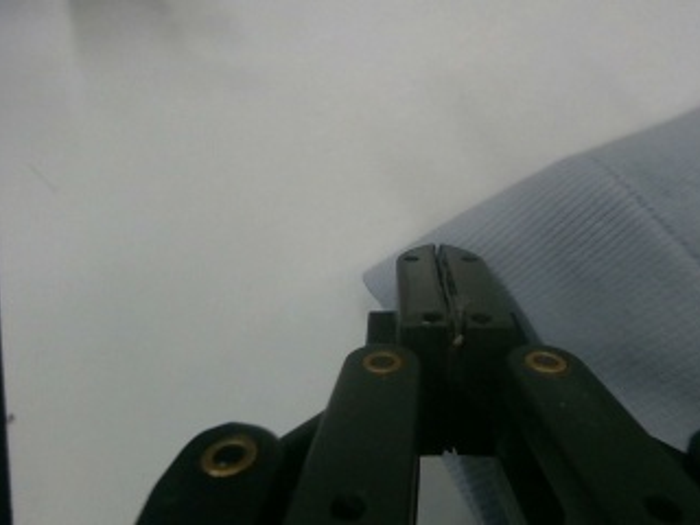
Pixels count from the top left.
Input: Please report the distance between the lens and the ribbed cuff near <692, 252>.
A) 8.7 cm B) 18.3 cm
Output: A) 8.7 cm
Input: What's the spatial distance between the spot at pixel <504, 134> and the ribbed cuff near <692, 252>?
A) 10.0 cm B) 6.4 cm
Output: B) 6.4 cm
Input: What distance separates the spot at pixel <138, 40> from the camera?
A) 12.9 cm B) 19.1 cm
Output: B) 19.1 cm
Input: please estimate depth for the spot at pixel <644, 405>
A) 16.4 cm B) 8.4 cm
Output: B) 8.4 cm
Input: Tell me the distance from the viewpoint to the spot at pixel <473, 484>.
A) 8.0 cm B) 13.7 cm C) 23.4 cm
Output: A) 8.0 cm
